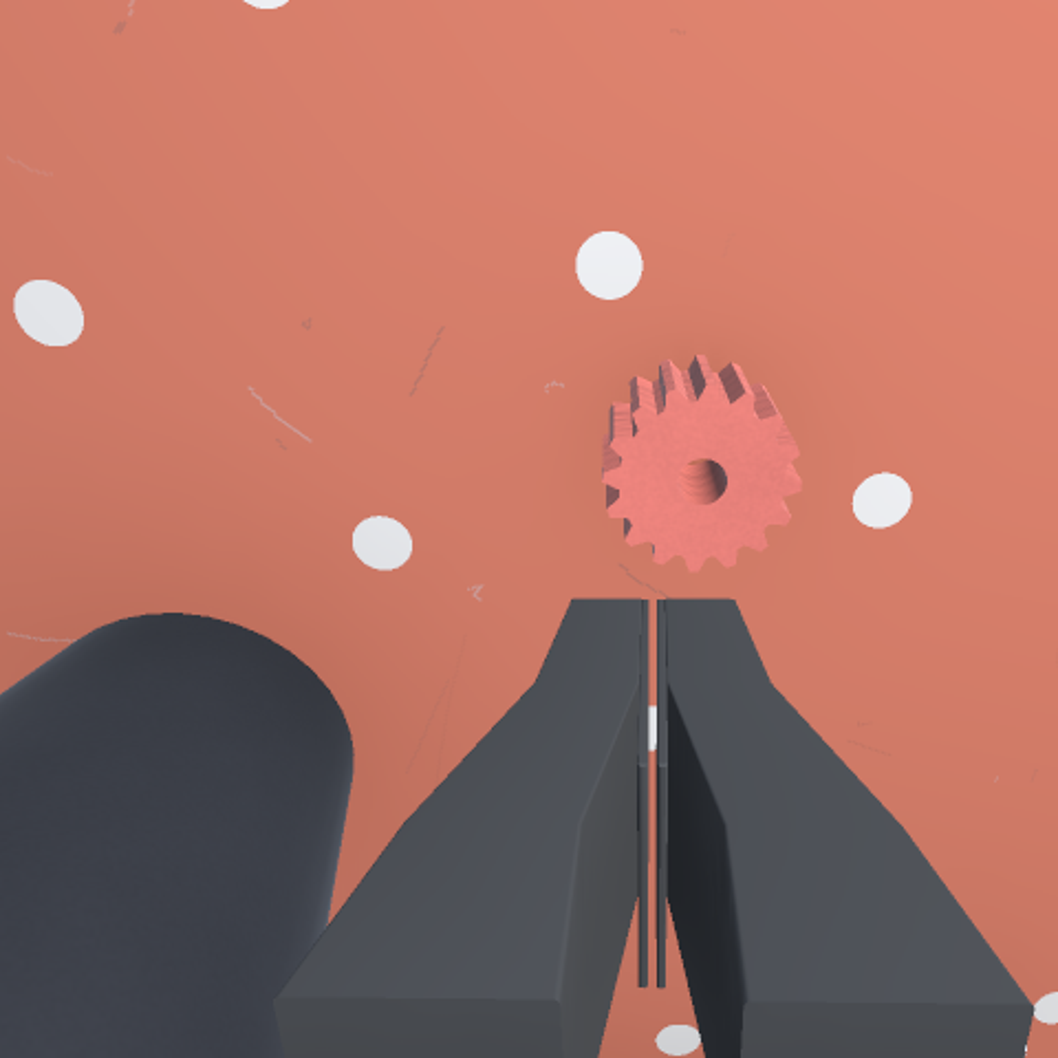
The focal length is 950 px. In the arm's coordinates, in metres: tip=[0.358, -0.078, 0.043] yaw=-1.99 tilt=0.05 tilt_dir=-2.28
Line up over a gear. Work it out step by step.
Gear: pixel (704, 490)
Where the gripper would land: (640, 538)
Gap right in the picture: about 0.010 m
Gap up in the picture: about 0.005 m
Picture right, in the arm's axes = (cos(yaw), sin(yaw)) = (cos(-1.99), sin(-1.99)) = (-0.407, -0.913)
Picture up, in the arm's axes = (-sin(yaw), cos(yaw)) = (0.913, -0.407)
Move = gap right * picture right + gap up * picture up = 0.010 * (-0.407, -0.913) + 0.005 * (0.913, -0.407) = (0.000, -0.011) m
Goal = tip + move = (0.358, -0.078) + (0.000, -0.011) = (0.358, -0.089) m
Length of the move = sqrt(0.000^2 + (-0.011)^2) = 0.011 m
Lined up already (within 0.02 m)? 0.011 < 0.02, so yes
